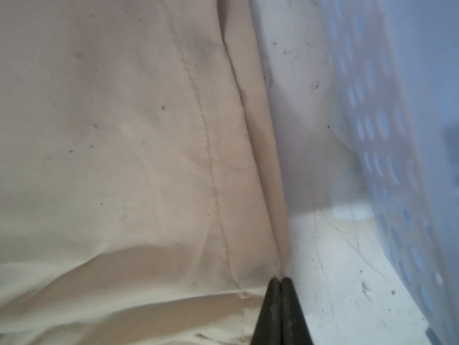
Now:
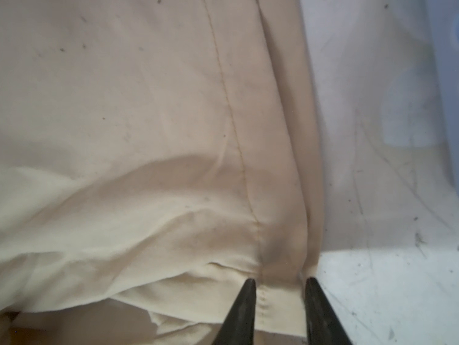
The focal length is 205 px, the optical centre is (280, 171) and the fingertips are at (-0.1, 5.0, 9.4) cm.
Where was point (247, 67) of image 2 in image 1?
[232, 154]
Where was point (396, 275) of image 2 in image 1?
[351, 316]
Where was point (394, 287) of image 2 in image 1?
[351, 326]
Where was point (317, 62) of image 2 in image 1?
[283, 160]
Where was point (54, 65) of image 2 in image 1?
[61, 164]
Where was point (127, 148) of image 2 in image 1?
[123, 228]
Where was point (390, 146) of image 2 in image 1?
[338, 219]
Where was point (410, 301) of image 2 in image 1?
[362, 337]
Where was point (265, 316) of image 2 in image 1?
out of view
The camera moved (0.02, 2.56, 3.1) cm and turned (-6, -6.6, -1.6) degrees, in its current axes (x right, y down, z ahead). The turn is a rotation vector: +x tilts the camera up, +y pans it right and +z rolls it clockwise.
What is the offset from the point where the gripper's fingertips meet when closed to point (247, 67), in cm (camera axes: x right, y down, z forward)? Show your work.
Same point in image 1: (232, 154)
Lens distortion: small, but non-square pixels can throw off triangulation
Depth by eye ≈ 8.9 cm
Right of the camera ≈ -1.4 cm
Down from the camera ≈ -4.2 cm
From the fingertips = (right, down, depth) - fingertips = (-1.4, -4.2, 8.9) - (-0.1, 5.0, 9.4) = (-1.3, -9.2, -0.5) cm
Between the fingers? no
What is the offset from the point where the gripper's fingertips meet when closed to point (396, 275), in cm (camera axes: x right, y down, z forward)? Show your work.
Same point in image 1: (351, 316)
Lens distortion: small
Corrected for the turn = (351, 316) rotated by (6, 6.6, 1.6) degrees = (369, 294)
Disparity in x = 369 - 396 = -27 px
Pixels from centre = 369 - 280 = 89 px
Depth = (focal length · move right - pixels from centre · move ahead) / disparity = (205 · 0.02 - 89 · 3.1) / (-27) = (4.1 - 275.9) / (-27) = -271.8 / (-27) = 10.1 cm
Right of the camera ≈ 5.7 cm
Down from the camera ≈ 4.7 cm
From the fingertips = (right, down, depth) - fingertips = (5.7, 4.7, 10.1) - (-0.1, 5.0, 9.4) = (5.8, -0.3, 0.7) cm
Between the fingers? no
